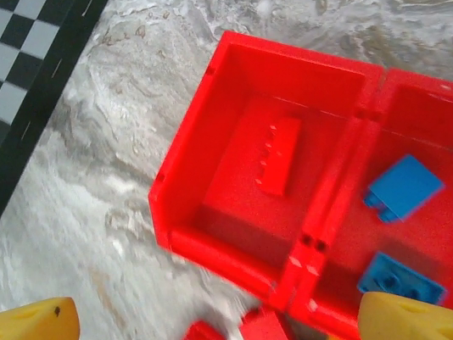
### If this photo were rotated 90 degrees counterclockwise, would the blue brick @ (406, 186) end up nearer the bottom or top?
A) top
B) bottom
A)

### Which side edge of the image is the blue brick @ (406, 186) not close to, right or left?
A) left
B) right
A)

